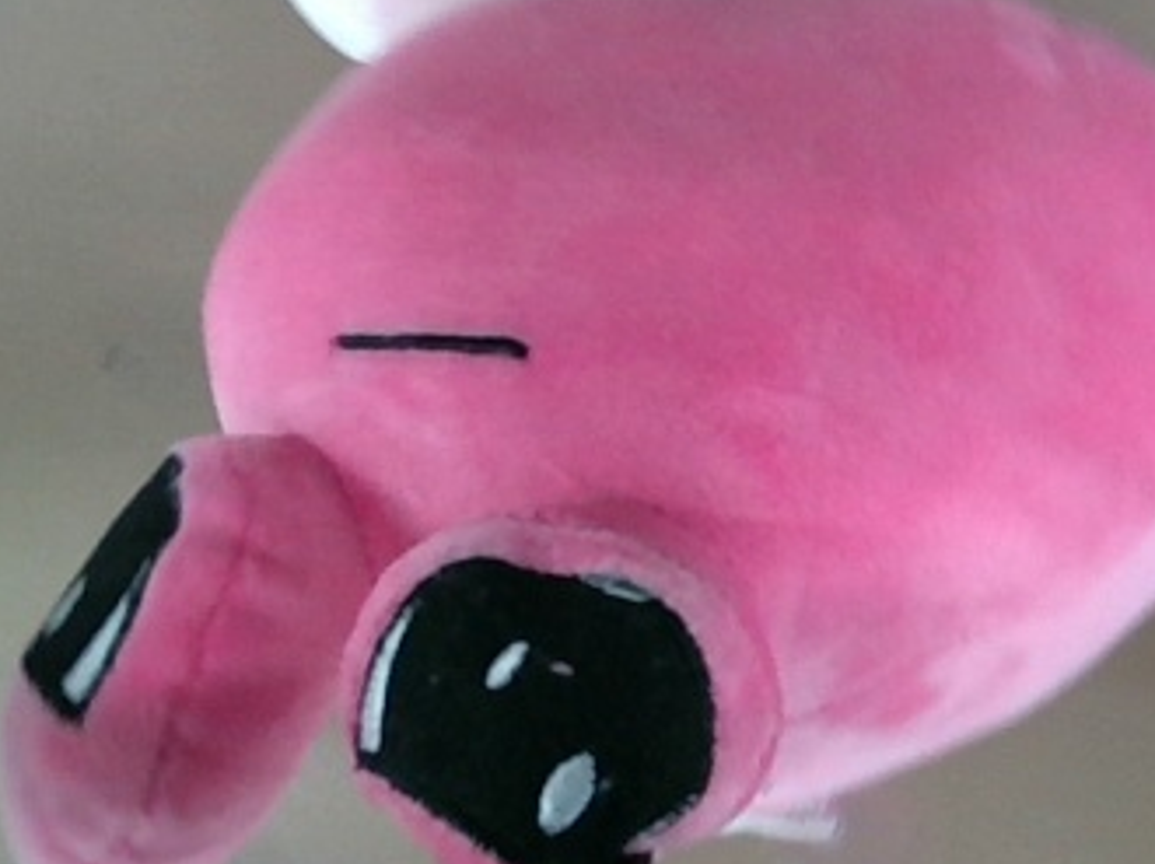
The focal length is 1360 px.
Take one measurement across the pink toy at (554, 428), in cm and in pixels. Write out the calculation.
Physical span ≈ 12.1 cm
Edges: (302, 133), (859, 785)
Apparent span = √((859 − 302)² + (785 − 133)²) = 858 px
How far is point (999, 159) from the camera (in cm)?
18.7
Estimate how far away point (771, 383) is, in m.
0.17
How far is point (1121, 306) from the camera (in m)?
0.18
